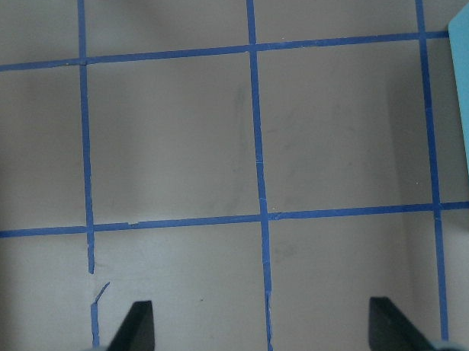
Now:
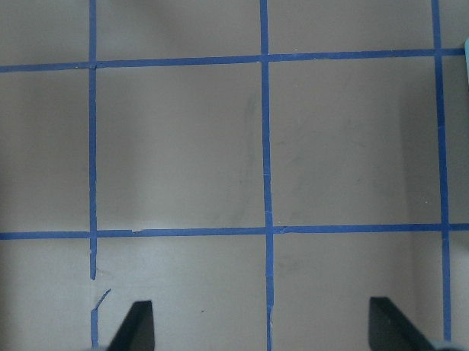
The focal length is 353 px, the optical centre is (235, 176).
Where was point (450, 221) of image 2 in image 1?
[441, 201]
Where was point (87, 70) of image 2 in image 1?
[78, 66]
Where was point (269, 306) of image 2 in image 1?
[267, 292]
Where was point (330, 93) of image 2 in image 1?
[318, 79]
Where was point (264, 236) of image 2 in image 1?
[259, 223]
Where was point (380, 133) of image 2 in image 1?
[369, 117]
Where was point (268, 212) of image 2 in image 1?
[263, 199]
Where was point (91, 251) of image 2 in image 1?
[89, 245]
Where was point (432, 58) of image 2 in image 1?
[417, 41]
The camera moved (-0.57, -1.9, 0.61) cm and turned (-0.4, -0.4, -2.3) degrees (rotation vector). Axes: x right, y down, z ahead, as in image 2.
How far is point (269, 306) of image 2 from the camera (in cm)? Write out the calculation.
Same point in image 1: (267, 292)
Lens distortion: small
Corrected for the turn = (267, 292) rotated by (0.4, 0.4, 2.3) degrees = (265, 291)
Shift in y = 291 - 306 = -15 px
Pixels from centre = 291 - 176 = 115 px
Depth = (focal length · move down - pixels from centre · move ahead) / shift = (353 · (-1.9) - 115 · 0.61) / (-15) = (-670.7 - 70.15) / (-15) = -740.85 / (-15) = 49.4 cm
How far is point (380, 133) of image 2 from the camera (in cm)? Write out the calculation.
Same point in image 1: (369, 117)
Lens distortion: small
Corrected for the turn = (369, 117) rotated by (0.4, 0.4, 2.3) degrees = (374, 120)
Shift in y = 120 - 133 = -13 px
Pixels from centre = 120 - 176 = -56 px
Depth = (focal length · move down - pixels from centre · move ahead) / shift = (353 · (-1.9) - (-56) · 0.61) / (-13) = (-670.7 - (-34.16)) / (-13) = -636.54 / (-13) = 49.0 cm
